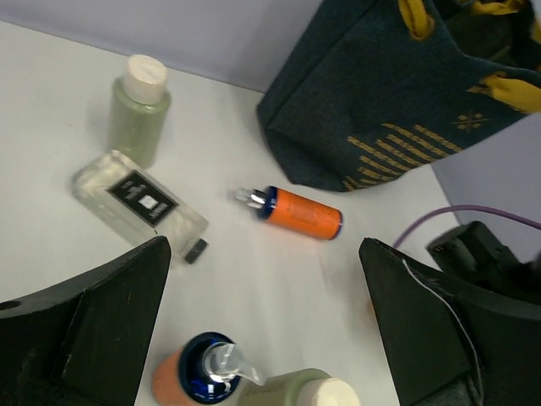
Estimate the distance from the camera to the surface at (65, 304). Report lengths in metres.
0.076 m
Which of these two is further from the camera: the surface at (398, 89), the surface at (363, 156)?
the surface at (363, 156)
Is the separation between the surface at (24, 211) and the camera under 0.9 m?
yep
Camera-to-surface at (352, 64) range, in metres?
0.427 m
